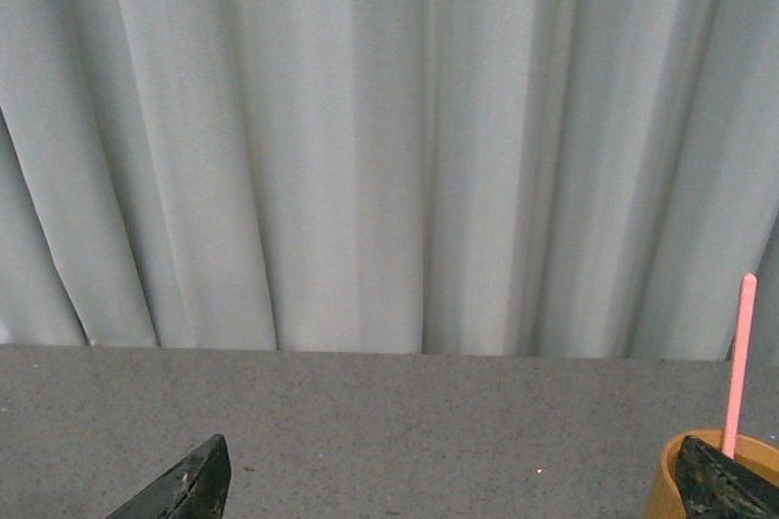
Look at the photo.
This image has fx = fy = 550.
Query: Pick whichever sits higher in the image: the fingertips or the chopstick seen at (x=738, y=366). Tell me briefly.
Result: In the image, the chopstick seen at (x=738, y=366) appears higher than the fingertips.
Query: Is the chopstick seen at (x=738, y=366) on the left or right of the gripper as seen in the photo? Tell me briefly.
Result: Right, as far as I can tell.
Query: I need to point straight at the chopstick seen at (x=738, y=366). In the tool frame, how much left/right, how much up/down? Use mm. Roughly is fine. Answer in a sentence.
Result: It's 189mm to the right and 107mm down in the gripper's frame.
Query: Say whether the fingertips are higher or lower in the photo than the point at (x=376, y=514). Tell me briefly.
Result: In the photo, the fingertips appear higher than the point at (x=376, y=514).
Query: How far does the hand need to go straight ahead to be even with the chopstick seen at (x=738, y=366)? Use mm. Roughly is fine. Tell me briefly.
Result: 185mm in the pointing direction.
